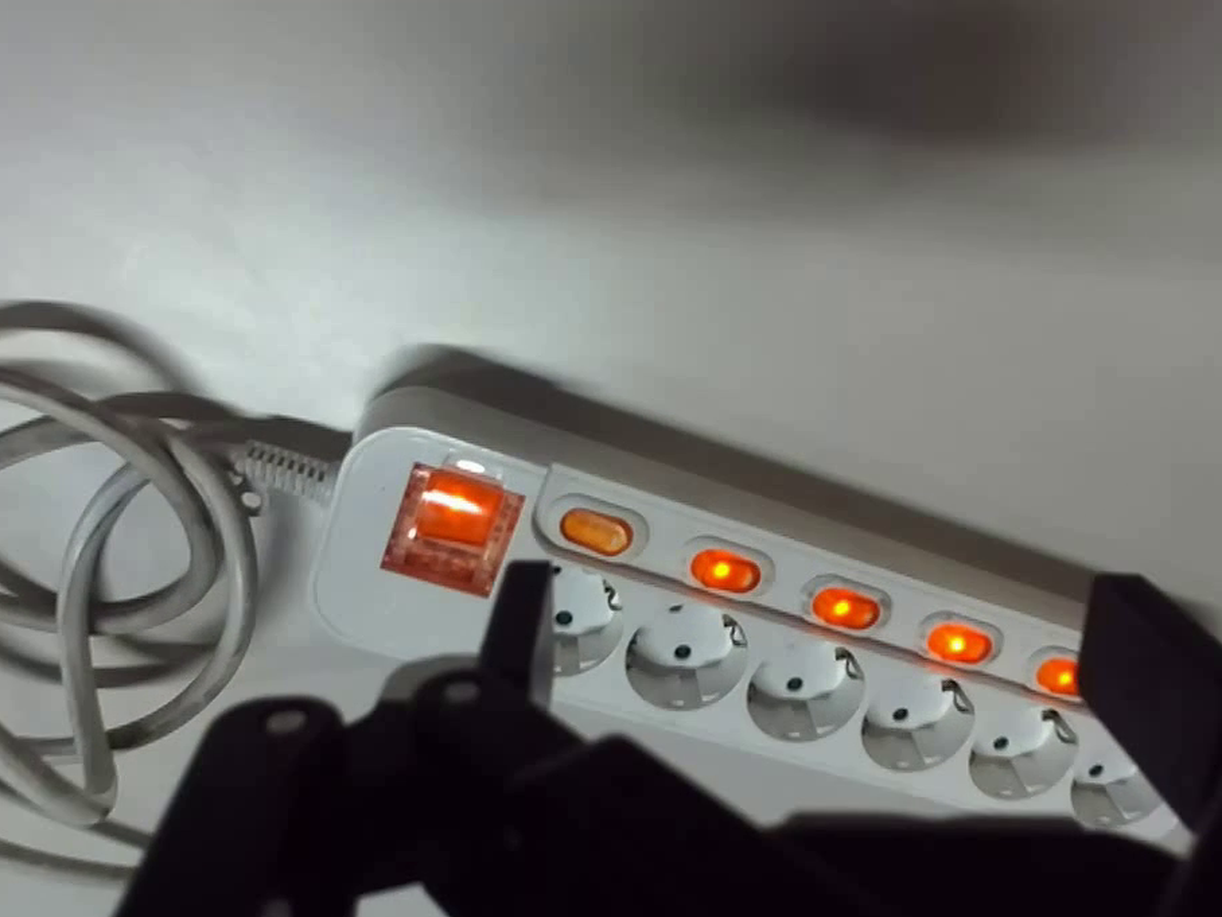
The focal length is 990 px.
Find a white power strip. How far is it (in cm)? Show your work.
Location: (778, 671)
Edges: (726, 745), (802, 512)
Size in pixels = √((802 - 726)² + (745 - 512)²) = 245 px
Real size ≈ 8.1 cm
Distance from the camera = focal length · real size / size in pixels = 990 · 8.1 / 245 = 32.7 cm
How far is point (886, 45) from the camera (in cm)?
27.7
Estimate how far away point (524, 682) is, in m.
0.127
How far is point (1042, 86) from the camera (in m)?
0.286
